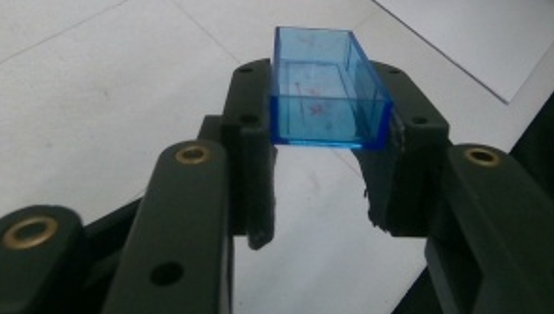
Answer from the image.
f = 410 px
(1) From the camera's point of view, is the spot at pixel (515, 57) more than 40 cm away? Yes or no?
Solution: No
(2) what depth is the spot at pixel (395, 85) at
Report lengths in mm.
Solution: 101 mm
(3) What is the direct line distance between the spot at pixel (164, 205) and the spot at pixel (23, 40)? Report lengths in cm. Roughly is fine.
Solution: 18 cm
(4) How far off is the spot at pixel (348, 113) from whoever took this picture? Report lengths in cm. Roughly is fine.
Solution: 9 cm
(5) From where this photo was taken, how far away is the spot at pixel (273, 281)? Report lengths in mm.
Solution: 167 mm
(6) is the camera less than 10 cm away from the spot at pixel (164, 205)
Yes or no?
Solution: Yes
